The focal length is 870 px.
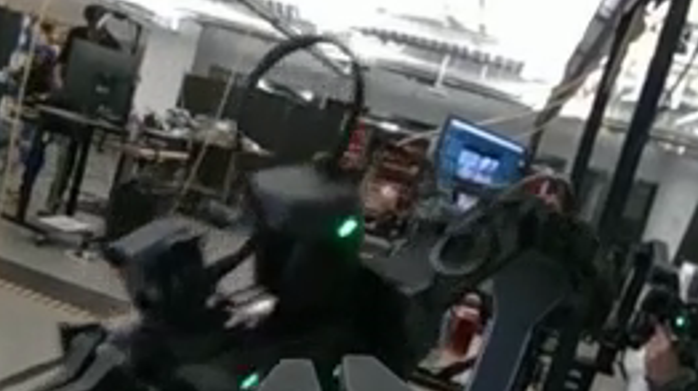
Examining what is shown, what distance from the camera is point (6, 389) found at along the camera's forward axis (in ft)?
10.276

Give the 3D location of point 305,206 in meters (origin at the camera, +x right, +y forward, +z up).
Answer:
(-0.024, 0.448, -0.006)

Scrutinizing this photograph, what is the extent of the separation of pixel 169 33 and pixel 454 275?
5168 mm

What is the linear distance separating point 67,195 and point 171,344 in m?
5.417

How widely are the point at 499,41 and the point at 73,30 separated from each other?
8.578 feet

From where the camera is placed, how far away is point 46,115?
5.448 metres

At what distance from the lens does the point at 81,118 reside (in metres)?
5.393

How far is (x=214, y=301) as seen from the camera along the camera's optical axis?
1.429 feet

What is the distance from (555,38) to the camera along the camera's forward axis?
5.288 metres

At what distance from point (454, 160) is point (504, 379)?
252.7 cm

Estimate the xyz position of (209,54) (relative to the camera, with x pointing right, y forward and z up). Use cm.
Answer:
(-90.4, 550.0, 89.3)

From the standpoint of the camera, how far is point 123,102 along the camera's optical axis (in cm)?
546.0

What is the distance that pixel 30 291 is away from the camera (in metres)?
4.504

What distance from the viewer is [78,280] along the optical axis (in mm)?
4914

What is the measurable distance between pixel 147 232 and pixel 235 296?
0.057 metres

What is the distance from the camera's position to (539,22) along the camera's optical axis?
5.291 metres

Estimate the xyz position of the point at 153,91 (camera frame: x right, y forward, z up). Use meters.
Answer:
(-1.278, 5.537, 0.669)
